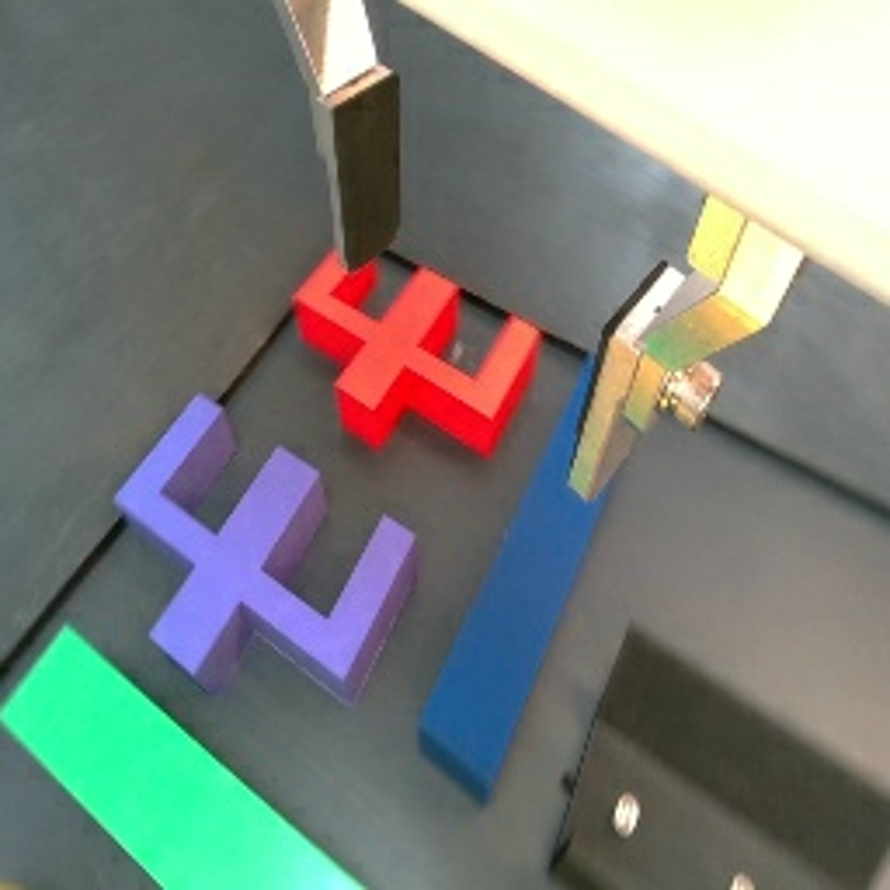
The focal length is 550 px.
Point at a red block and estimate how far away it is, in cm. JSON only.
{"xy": [394, 363], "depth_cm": 34.5}
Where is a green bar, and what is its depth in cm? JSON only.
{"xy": [179, 811], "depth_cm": 22.1}
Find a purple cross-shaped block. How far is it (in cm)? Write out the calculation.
Location: (234, 592)
Edges: (122, 488), (377, 656)
Size in the image = √((377 - 122)² + (656 - 488)²) = 305 px
True size ≈ 16.0 cm
Distance from the camera = focal length × true size / size in the image = 550 × 16.0 / 305 = 28.9 cm
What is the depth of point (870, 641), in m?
0.289
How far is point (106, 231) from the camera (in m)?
0.321
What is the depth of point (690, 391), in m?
0.115
